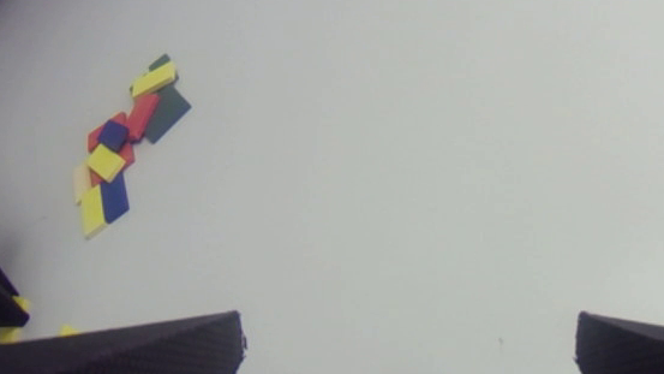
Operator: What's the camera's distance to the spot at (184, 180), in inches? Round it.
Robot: About 15 in.
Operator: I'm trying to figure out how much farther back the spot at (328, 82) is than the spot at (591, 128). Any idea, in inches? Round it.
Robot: About 4 in.
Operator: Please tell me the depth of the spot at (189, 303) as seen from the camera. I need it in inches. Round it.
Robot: About 13 in.
